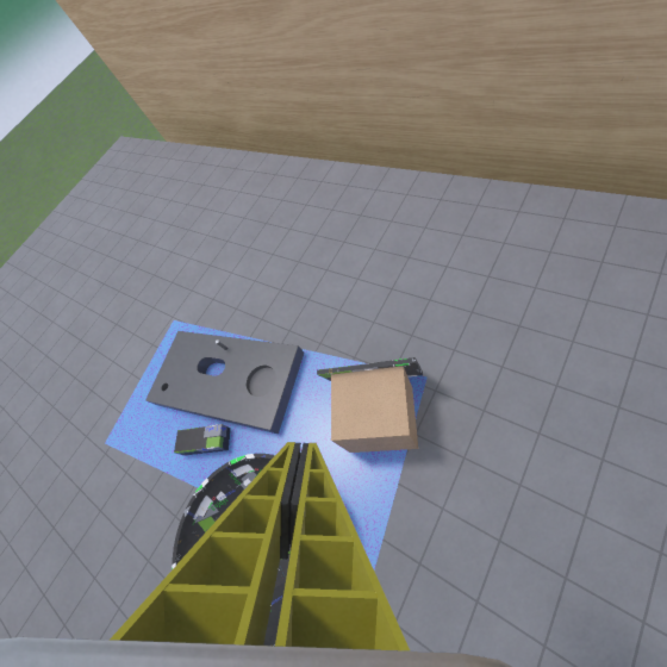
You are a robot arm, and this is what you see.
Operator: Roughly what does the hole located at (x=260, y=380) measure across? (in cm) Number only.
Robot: 4.1
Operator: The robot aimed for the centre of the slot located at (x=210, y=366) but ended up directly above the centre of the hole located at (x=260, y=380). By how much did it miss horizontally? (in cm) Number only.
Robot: 8.4
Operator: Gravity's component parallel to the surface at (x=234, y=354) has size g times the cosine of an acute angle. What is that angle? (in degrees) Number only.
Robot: 90
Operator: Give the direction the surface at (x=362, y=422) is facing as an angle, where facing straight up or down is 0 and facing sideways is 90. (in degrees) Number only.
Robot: 0
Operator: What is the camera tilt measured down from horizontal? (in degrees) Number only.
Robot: 57
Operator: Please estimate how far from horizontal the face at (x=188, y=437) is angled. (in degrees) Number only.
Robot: 0
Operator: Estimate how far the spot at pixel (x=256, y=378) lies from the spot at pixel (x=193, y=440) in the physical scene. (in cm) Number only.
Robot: 10.6
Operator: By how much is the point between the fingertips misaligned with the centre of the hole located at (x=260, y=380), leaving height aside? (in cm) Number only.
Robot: 22.5
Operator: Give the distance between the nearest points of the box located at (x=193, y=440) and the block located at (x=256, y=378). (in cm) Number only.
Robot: 0.6
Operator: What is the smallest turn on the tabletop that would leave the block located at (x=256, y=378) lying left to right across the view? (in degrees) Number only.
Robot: 16
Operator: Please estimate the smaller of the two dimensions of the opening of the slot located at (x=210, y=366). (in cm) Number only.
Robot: 2.4
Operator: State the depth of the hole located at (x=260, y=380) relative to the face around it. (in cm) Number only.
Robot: 0.8
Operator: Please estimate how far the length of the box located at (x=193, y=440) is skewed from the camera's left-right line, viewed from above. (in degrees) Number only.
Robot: 2
